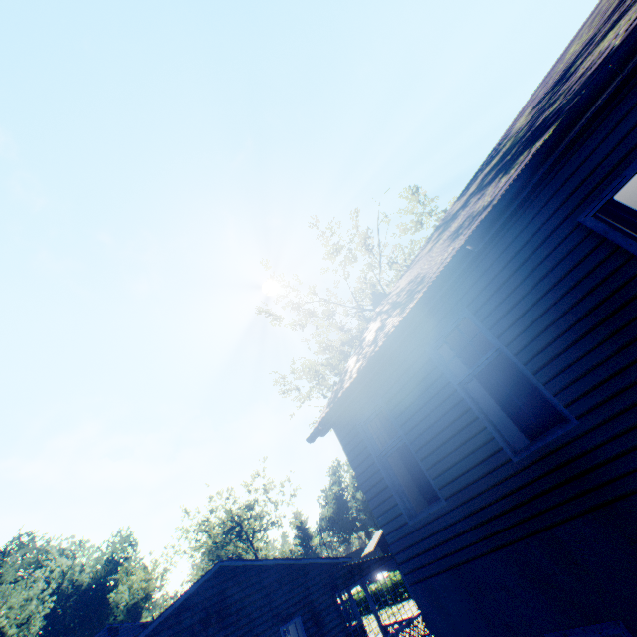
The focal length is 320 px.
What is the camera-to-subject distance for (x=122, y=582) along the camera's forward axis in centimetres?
7356

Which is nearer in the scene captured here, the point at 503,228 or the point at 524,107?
the point at 503,228

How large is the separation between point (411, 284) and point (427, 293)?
2704 millimetres

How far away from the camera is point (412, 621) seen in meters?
16.1

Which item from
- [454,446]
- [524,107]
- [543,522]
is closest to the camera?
[543,522]

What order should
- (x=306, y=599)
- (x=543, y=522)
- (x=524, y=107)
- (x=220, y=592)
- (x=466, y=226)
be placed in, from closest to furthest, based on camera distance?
(x=543, y=522) < (x=466, y=226) < (x=524, y=107) < (x=220, y=592) < (x=306, y=599)

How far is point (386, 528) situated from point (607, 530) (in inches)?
146

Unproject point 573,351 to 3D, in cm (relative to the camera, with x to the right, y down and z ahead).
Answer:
(316, 41, 394)

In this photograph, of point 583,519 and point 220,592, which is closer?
point 583,519

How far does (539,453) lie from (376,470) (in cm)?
320

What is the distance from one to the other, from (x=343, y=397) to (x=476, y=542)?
3188 mm

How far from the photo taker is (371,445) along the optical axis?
21.9 feet

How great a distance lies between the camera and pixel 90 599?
69.8 meters

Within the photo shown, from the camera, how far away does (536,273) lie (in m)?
4.28

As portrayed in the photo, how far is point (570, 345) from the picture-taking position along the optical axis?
3.96 m

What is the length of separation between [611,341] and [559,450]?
1484 millimetres

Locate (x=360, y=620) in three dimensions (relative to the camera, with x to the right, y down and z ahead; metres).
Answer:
(2.08, 14.82, 15.62)

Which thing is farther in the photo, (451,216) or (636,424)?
(451,216)

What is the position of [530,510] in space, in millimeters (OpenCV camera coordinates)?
(2851, 2582, 4293)

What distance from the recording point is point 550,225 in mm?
4156

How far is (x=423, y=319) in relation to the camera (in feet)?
18.5

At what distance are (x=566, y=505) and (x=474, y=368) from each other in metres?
1.95

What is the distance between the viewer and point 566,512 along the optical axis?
397cm
